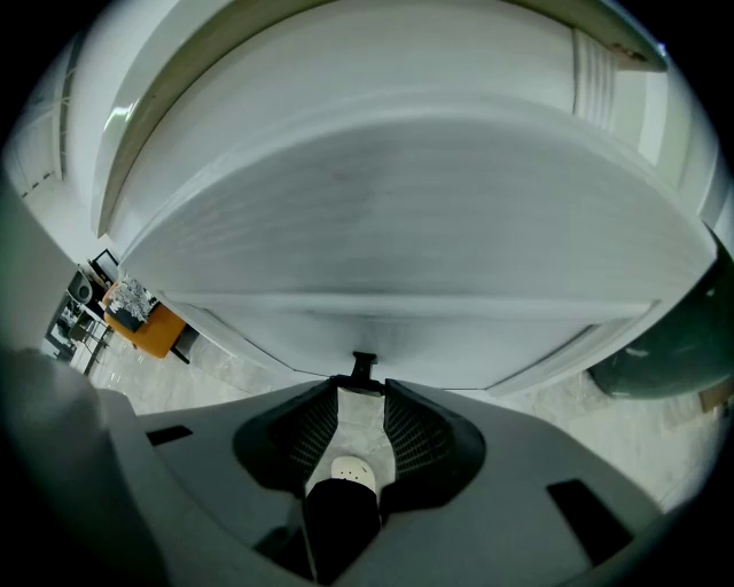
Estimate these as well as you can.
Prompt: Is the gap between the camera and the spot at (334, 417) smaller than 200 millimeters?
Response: yes

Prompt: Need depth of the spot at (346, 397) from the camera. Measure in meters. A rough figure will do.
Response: 0.55 meters

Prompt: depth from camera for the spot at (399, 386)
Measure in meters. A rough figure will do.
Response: 0.10 meters

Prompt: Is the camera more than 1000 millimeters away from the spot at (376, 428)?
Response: no

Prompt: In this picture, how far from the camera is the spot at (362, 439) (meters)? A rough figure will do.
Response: 0.44 meters

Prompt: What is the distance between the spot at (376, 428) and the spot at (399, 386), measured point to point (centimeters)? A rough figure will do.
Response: 52 centimeters

